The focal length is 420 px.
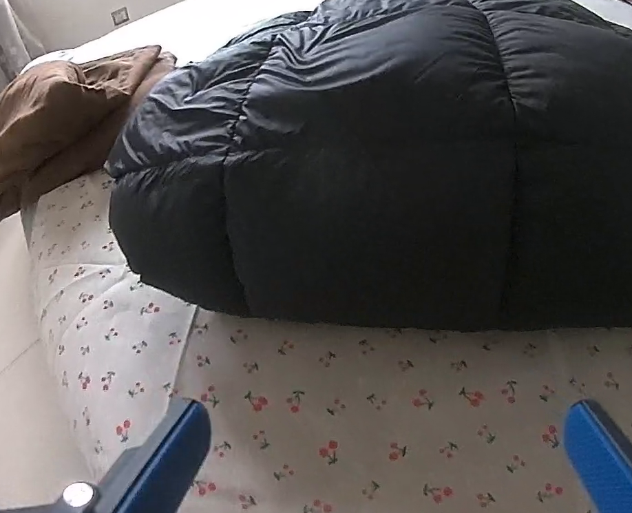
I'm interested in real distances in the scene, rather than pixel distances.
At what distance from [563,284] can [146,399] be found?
1.002 ft

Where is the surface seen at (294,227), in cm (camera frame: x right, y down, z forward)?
(-1.2, -1.6, 23.0)

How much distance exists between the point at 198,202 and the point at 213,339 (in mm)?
130

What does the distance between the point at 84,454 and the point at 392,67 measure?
1.144 ft

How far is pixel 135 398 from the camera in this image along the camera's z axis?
0.300m

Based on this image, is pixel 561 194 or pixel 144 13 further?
pixel 144 13

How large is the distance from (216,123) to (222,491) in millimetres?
231

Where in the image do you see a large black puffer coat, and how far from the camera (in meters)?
(456, 162), 0.204 meters

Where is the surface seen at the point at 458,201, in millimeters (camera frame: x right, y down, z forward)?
(73, -30, 210)

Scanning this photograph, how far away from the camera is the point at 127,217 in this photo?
0.260m

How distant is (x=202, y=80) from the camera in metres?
0.259

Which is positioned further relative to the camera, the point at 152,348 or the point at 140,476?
the point at 152,348

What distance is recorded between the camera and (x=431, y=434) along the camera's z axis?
0.254 meters

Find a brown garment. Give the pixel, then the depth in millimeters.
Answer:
(58, 128), 438 millimeters

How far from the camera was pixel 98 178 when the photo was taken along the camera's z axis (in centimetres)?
50.1

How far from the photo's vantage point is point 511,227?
21.2cm

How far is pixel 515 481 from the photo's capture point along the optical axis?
0.224 metres

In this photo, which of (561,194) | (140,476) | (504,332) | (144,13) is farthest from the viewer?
(144,13)

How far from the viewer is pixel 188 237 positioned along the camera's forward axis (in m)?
0.248
